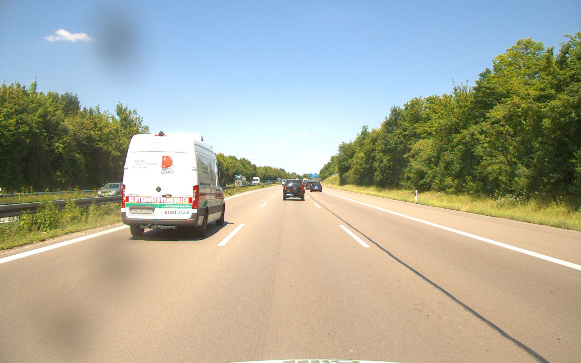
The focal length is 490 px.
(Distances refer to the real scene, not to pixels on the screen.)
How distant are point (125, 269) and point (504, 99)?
31144mm

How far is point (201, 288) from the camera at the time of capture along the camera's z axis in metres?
6.97

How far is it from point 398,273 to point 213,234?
7.15 m

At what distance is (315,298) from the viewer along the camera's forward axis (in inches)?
252

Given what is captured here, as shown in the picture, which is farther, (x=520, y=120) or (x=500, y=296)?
(x=520, y=120)

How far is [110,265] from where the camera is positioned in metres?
8.71

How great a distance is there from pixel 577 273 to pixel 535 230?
8443 millimetres

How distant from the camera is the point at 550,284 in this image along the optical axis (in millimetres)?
7560

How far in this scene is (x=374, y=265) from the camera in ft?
29.7

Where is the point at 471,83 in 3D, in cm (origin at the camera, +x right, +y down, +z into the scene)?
(1540, -793, 4257)

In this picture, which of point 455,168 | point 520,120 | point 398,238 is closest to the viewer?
point 398,238

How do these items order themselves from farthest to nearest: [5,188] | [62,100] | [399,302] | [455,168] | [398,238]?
[62,100] > [5,188] > [455,168] > [398,238] > [399,302]

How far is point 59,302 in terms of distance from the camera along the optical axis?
5986mm

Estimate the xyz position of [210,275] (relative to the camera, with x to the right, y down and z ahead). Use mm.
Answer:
(-1368, 1487, 7865)

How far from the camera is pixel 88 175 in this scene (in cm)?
7148

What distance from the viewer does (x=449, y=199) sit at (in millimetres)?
36344

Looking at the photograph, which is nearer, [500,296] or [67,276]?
[500,296]

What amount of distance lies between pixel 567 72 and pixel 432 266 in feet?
75.3

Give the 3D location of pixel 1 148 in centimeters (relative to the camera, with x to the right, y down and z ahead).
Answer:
(-3037, -292, 5053)

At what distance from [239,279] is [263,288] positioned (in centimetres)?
79

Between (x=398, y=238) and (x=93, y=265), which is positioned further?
(x=398, y=238)

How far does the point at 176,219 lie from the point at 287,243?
2.79m

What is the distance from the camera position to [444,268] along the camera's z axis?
8.85 m
